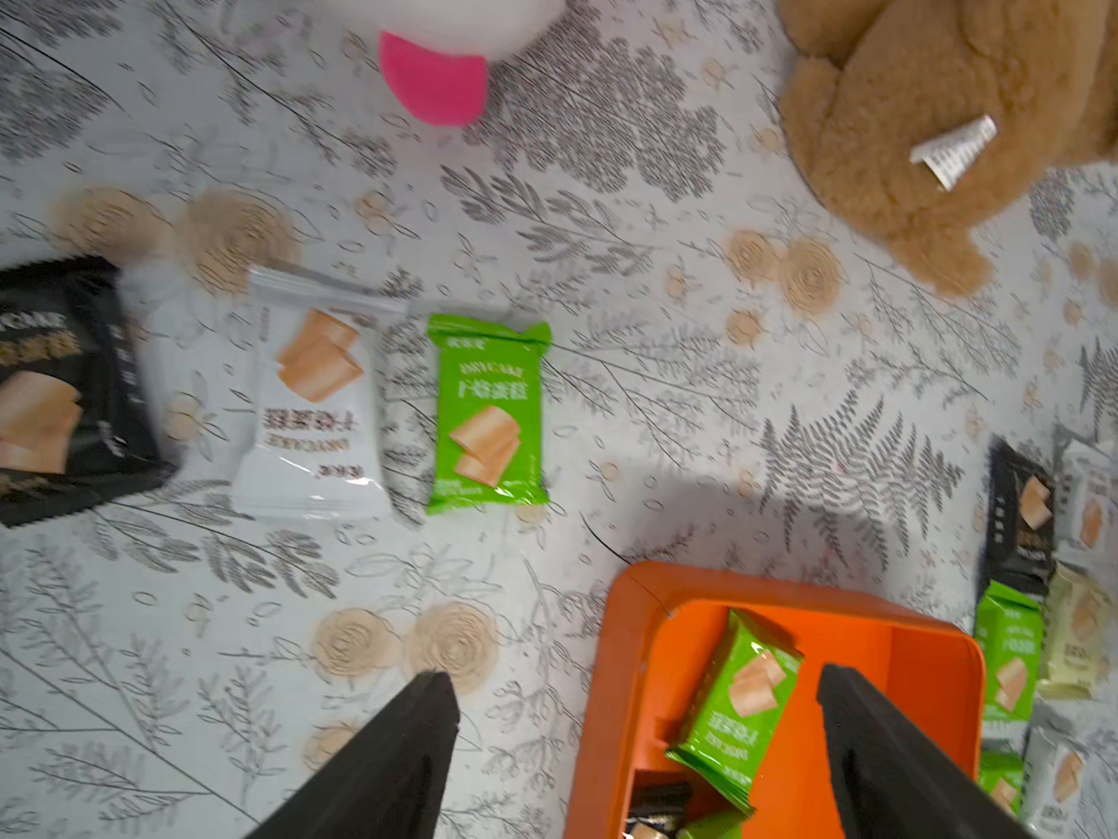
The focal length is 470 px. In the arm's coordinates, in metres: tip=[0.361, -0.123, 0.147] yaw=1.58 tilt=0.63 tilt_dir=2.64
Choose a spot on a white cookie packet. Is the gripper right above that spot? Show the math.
White cookie packet: at (309, 473)
Going straight down, the gripper lands at: (530, 554)
Error right in the picture ≈ -0.089 m
Error up in the picture ≈ 0.038 m
Picture right, in the arm's axes = (cos(yaw), sin(yaw)) = (cos(1.58), sin(1.58)) = (-0.009, 1.000)
Picture up, in the arm's axes = (-sin(yaw), cos(yaw)) = (-1.000, -0.009)
Move = error right × picture right + error up × picture up = -0.089 × (-0.009, 1.000) + 0.038 × (-1.000, -0.009) = (-0.037, -0.089) m
Goal = tip + move = (0.361, -0.123) + (-0.037, -0.089) = (0.324, -0.212) m
Distance to move = √((-0.037)² + (-0.089)²) = 0.096 m
Lined up (within 0.02 m)? 0.096 ≥ 0.02, so no
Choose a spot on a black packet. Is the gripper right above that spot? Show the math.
Black packet: at (1018, 554)
Going straight down, the gripper lands at: (530, 554)
Error right in the picture ≈ 0.315 m
Error up in the picture ≈ -0.019 m
Picture right, in the arm's axes = (cos(yaw), sin(yaw)) = (cos(1.58), sin(1.58)) = (-0.009, 1.000)
Picture up, in the arm's axes = (-sin(yaw), cos(yaw)) = (-1.000, -0.009)
Move = error right × picture right + error up × picture up = 0.315 × (-0.009, 1.000) + (-0.019) × (-1.000, -0.009) = (0.016, 0.315) m
Goal = tip + move = (0.361, -0.123) + (0.016, 0.315) = (0.377, 0.192) m
Distance to move = √(0.016² + 0.315²) = 0.315 m
Lined up (within 0.02 m)? 0.315 ≥ 0.02, so no
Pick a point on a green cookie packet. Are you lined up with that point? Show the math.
Green cookie packet: at (1008, 621)
Going straight down, the gripper lands at: (530, 554)
Error right in the picture ≈ 0.308 m
Error up in the picture ≈ -0.060 m
Picture right, in the arm's axes = (cos(yaw), sin(yaw)) = (cos(1.58), sin(1.58)) = (-0.009, 1.000)
Picture up, in the arm's axes = (-sin(yaw), cos(yaw)) = (-1.000, -0.009)
Move = error right × picture right + error up × picture up = 0.308 × (-0.009, 1.000) + (-0.060) × (-1.000, -0.009) = (0.057, 0.309) m
Goal = tip + move = (0.361, -0.123) + (0.057, 0.309) = (0.418, 0.186) m
Distance to move = √(0.057² + 0.309²) = 0.314 m
Lined up (within 0.02 m)? 0.314 ≥ 0.02, so no
